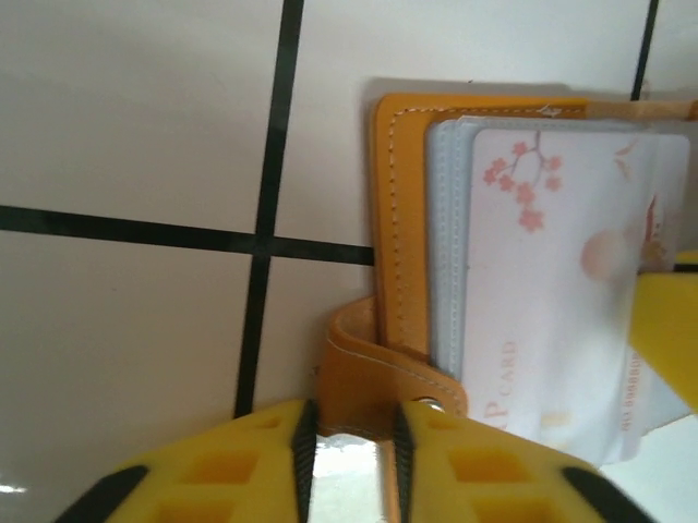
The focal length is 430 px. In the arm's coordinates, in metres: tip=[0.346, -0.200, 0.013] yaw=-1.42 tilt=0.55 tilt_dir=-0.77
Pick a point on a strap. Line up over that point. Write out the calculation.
Strap: pixel (365, 365)
Spot straight below the gripper: (352, 420)
Error right in the image ≈ 0.002 m
Error up in the image ≈ 0.013 m
Image right, in the arm's axes = (cos(yaw), sin(yaw)) = (cos(-1.42), sin(-1.42)) = (0.150, -0.989)
Image up, in the arm's axes = (-sin(yaw), cos(yaw)) = (0.989, 0.150)
Move = error right × image right + error up × image up = 0.002 × (0.150, -0.989) + 0.013 × (0.989, 0.150) = (0.013, 0.000) m
Target = tip + move = (0.346, -0.200) + (0.013, 0.000) = (0.359, -0.200) m
Distance to move = √(0.013² + 0.000²) = 0.013 m
Lined up to begin with (within 0.02 m)? 0.013 < 0.02, so yes
